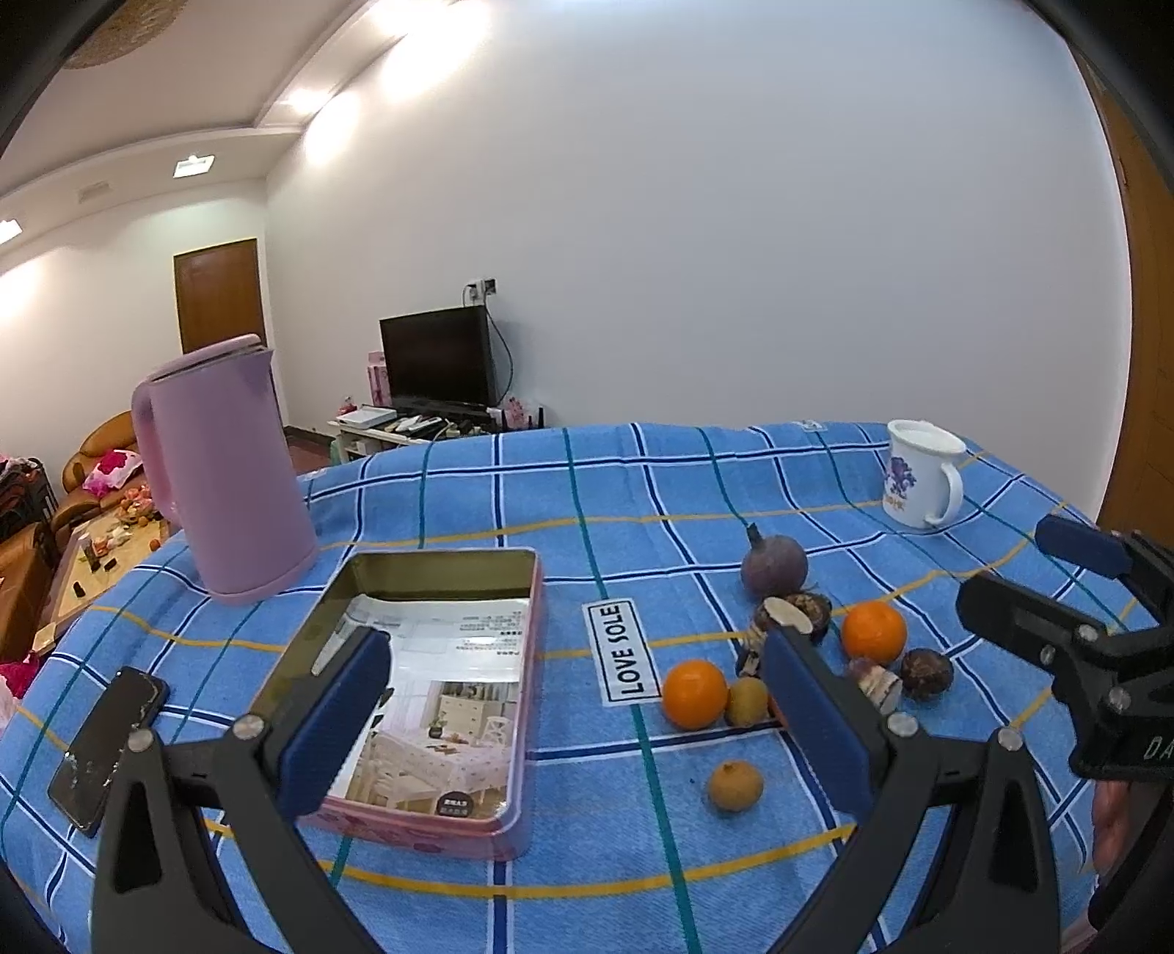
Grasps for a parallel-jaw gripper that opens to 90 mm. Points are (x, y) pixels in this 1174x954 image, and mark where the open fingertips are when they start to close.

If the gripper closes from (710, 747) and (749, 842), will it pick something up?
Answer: Yes

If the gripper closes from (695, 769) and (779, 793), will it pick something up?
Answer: Yes

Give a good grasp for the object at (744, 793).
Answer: [[689, 774], [777, 806]]

